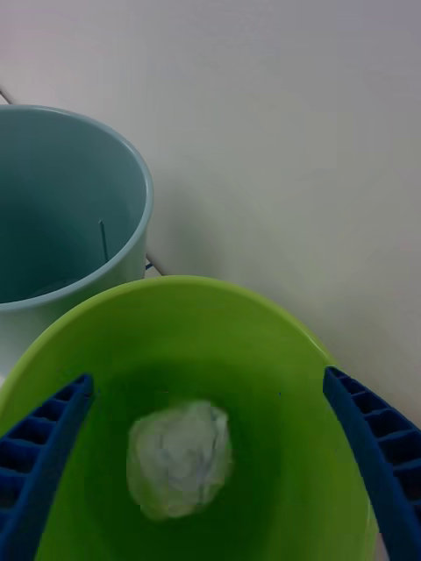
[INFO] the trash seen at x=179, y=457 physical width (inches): 3.2
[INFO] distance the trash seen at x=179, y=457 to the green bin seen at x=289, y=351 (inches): 5.2
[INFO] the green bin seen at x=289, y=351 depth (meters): 0.200
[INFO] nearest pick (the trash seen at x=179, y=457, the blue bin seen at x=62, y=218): trash
